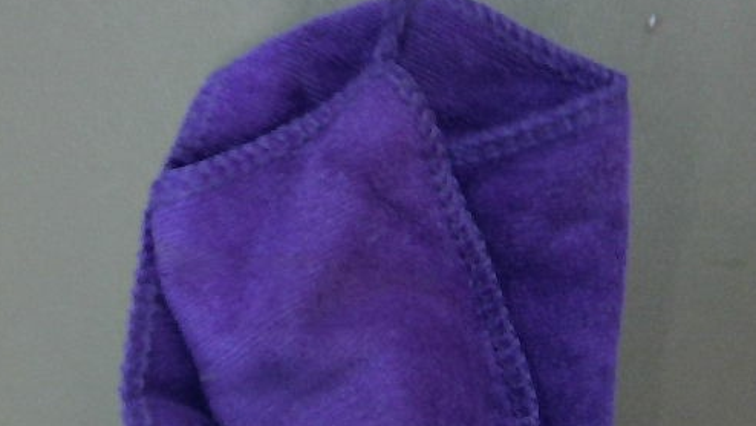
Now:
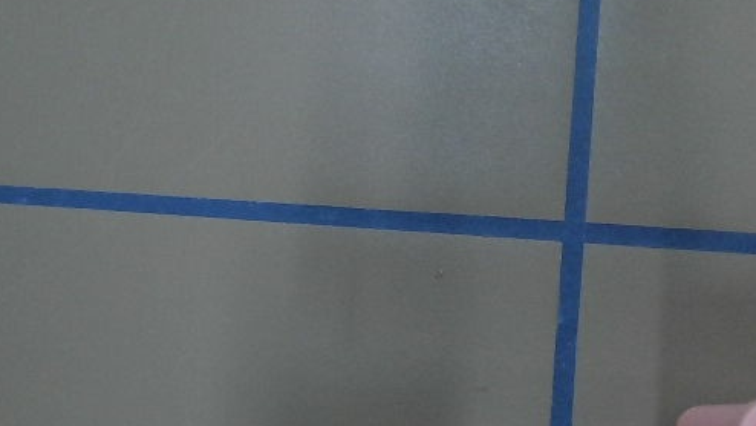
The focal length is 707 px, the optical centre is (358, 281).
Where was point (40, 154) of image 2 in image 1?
out of view
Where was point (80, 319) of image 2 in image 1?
out of view
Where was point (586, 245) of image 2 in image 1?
out of view
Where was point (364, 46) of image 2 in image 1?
out of view
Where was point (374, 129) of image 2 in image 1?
out of view
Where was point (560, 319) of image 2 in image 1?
out of view
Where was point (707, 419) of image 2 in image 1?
out of view
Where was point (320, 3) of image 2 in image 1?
out of view
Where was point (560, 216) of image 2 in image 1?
out of view
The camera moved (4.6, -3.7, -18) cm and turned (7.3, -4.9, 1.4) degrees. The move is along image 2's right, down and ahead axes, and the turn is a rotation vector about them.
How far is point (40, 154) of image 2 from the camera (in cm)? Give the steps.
In image 1: out of view, so can't triangulate
Depth by eye ≈ 38.4 cm
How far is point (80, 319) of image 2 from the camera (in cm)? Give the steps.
In image 1: out of view, so can't triangulate
Depth by eye ≈ 37.0 cm
